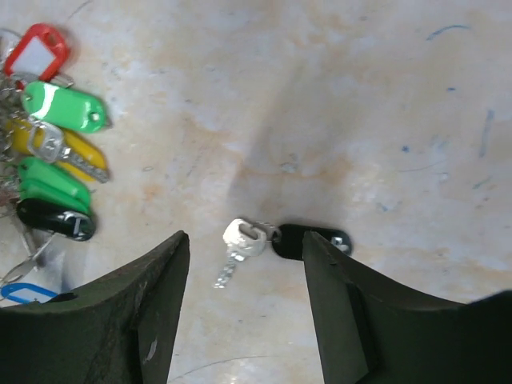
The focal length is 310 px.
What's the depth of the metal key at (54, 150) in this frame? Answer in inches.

7.5 inches or so.

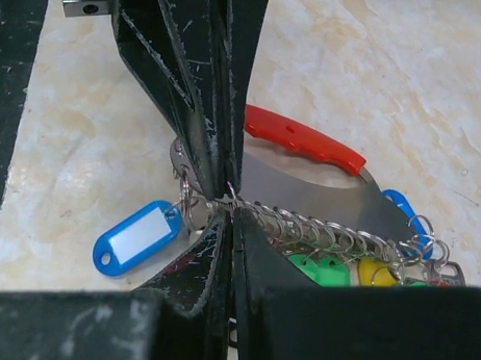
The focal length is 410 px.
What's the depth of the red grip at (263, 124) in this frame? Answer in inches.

9.8 inches or so.

